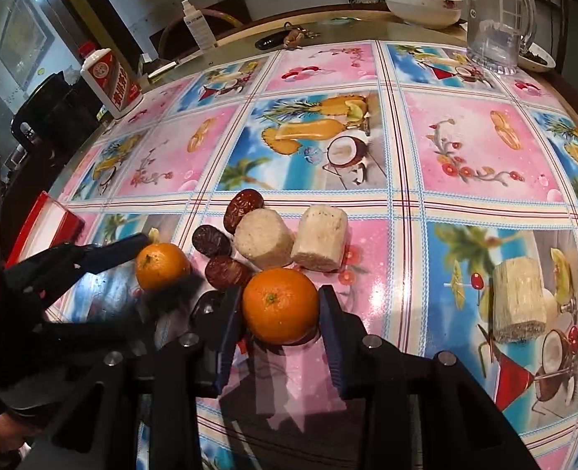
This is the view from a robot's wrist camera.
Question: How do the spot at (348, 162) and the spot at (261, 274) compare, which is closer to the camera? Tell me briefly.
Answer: The nearer one is the spot at (261, 274).

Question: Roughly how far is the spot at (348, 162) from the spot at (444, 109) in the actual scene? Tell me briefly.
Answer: Roughly 11.3 cm.

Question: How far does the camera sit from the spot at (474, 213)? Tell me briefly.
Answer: I'd say 12.6 cm.

